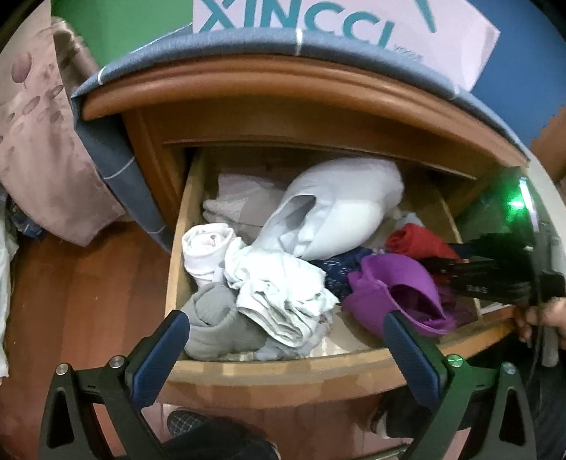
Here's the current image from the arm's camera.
**Question:** i need the depth for the open drawer at (198, 365)
(in cm) Return JSON.
**Answer:** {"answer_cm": 15.9}

**Question:** How far is the point at (111, 116) from where the picture was taken, in cm? Return JSON.
**Answer:** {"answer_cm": 13.7}

**Question:** How long would a straight line from the point at (380, 179) to the open drawer at (198, 365) be, in cm? Return JSON.
**Answer:** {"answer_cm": 25.1}

